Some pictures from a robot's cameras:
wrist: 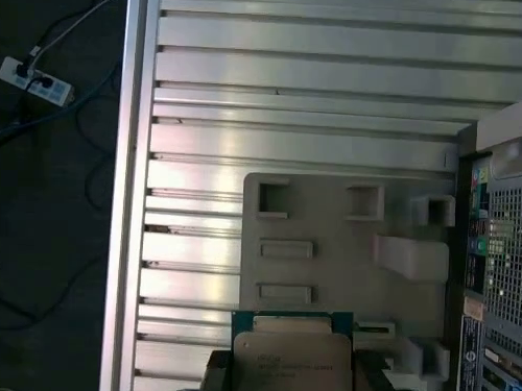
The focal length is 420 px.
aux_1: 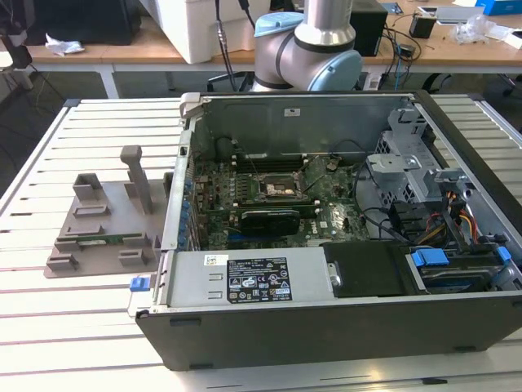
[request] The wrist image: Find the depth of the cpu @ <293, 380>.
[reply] approximately 14.4 cm
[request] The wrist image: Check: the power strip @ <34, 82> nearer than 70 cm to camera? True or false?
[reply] false
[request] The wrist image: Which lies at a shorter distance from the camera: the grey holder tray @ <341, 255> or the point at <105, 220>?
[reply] the grey holder tray @ <341, 255>
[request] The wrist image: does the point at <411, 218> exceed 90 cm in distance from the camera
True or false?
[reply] false
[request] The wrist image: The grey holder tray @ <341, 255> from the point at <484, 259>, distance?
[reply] approximately 13.5 cm
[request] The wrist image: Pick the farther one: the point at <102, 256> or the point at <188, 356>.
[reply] the point at <102, 256>
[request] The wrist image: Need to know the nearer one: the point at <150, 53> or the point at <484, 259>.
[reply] the point at <484, 259>
